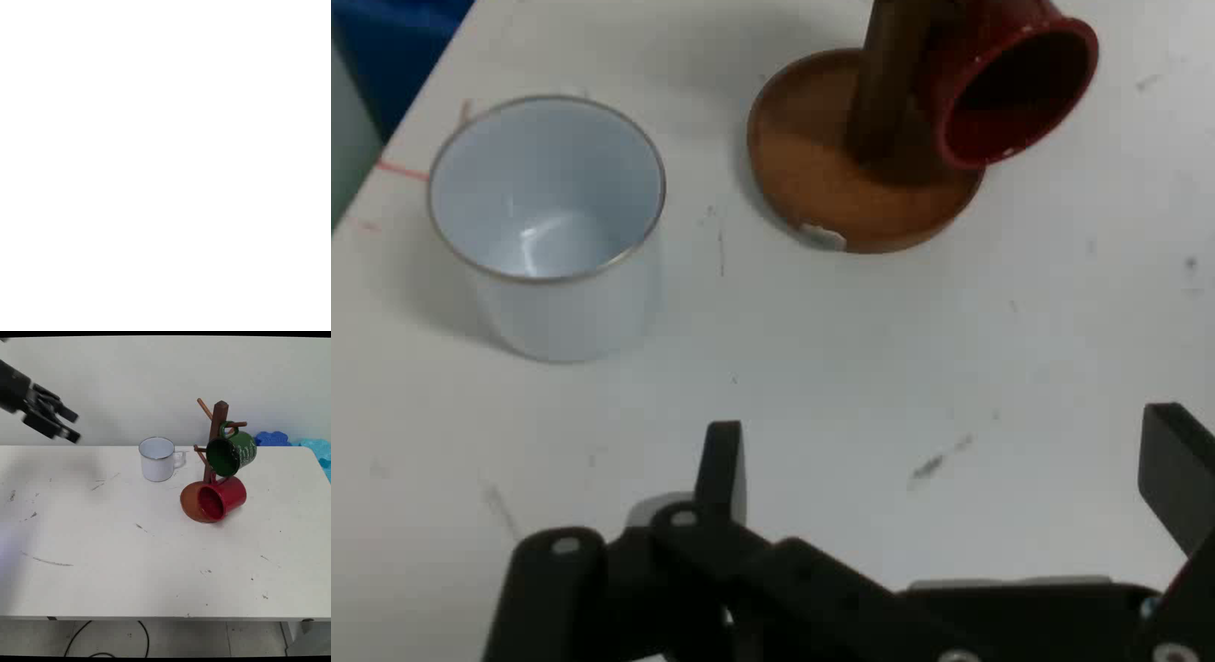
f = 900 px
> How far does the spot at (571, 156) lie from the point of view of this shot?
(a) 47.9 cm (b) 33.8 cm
a
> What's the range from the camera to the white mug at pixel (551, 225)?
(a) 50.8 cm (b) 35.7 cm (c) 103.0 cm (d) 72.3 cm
a
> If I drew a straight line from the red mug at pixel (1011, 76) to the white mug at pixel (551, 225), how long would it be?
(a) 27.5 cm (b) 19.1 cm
a
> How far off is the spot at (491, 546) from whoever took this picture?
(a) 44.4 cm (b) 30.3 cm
a
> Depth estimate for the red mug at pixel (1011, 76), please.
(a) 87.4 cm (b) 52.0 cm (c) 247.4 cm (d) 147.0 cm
b
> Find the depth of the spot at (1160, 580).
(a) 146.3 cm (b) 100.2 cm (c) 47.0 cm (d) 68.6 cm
c
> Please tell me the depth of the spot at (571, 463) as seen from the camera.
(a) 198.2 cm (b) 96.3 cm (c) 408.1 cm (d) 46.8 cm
d
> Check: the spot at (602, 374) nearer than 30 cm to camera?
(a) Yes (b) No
b
